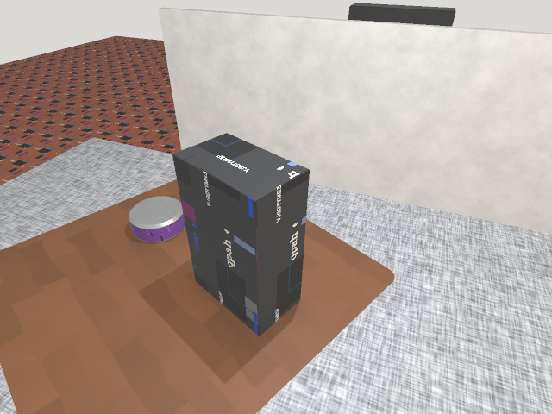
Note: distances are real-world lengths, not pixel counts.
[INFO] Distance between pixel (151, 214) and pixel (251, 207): 30 cm
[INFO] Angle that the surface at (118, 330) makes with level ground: 0°
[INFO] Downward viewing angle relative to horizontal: 36°
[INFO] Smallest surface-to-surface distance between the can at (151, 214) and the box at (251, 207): 10 cm
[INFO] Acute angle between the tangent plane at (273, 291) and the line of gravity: 0°
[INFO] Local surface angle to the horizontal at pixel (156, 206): 0°
